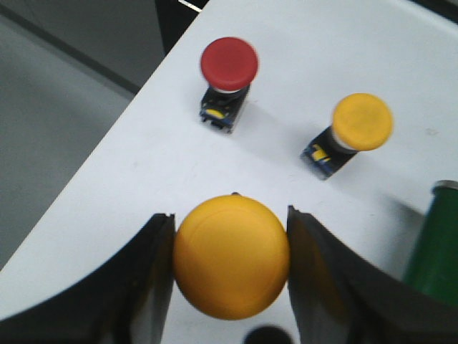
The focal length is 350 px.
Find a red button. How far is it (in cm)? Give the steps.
Position in the image: (230, 59)
Opposite edges: (200, 64), (257, 64)
Apparent span = 257 - 200 = 57 px
Real span ≈ 3.7 cm
Depth = focal length × real span / apparent span = 350 × 3.7 / 57 = 22.7 cm
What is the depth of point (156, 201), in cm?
27.3
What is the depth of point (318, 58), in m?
0.320
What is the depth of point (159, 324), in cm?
10.0
